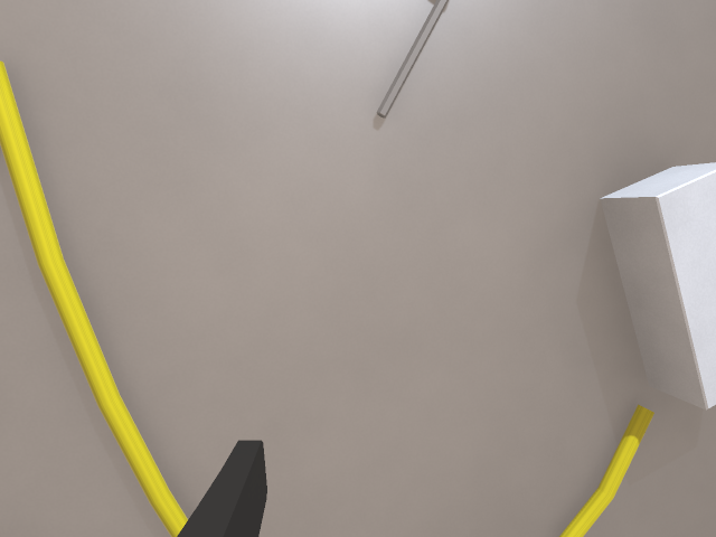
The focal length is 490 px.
| foreground pick, the spot at pixel (554, 379) vs the spot at pixel (352, 15) | The spot at pixel (352, 15). |
| camera range to the hex key at (412, 57) | 16cm. |
| the spot at pixel (173, 156) distance from viewpoint | 15cm. |
| the spot at pixel (568, 184) depth from viewpoint | 19cm. |
| further back: the spot at pixel (302, 502) or the spot at pixel (99, 291) | The spot at pixel (302, 502). |
| the spot at pixel (656, 336) depth from viewpoint | 19cm. |
